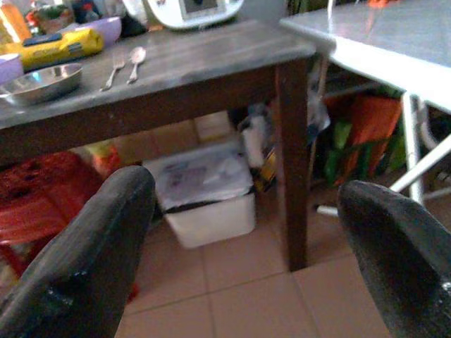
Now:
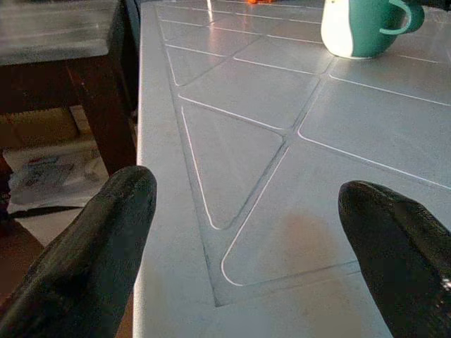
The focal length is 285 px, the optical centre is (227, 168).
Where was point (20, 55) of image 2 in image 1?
[251, 63]
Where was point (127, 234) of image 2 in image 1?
on the gripper
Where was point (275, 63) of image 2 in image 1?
out of view
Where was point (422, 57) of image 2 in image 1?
out of view
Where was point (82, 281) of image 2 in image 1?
on the gripper
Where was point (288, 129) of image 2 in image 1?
out of view
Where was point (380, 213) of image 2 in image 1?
on the gripper
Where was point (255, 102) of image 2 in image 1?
out of view
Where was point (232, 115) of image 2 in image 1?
out of view
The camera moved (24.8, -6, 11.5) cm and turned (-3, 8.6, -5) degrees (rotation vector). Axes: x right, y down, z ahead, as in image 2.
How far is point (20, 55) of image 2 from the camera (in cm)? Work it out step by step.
Match in image 1: (251, 63)
Lens distortion: small
With the camera's turn undone = (251, 63) rotated by (3, -8.6, 5) degrees = (218, 47)
Parallax in x = 218 - 20 = 198 px
Pixels from centre = 218 - 227 = -9 px
Depth = (focal length * move right - pixels from centre * move ahead) / parallax = (285 * 24.8 - (-9) * 11.5) / 198 = (7068 - (-103.5)) / 198 = 7171.5 / 198 = 36.2 cm
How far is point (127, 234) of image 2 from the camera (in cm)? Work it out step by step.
Match in image 1: it moves with the camera, so can't triangulate
Estimated depth ≈ 7.4 cm
